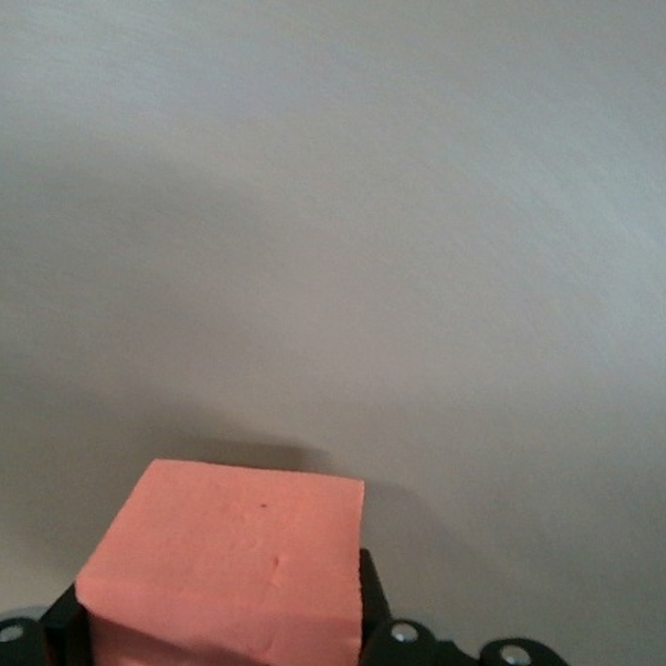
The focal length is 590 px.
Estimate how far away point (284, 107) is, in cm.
16.5
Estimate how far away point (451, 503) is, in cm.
18.9
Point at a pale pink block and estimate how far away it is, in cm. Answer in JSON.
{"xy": [221, 593], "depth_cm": 11.6}
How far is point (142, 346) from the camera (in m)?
0.188
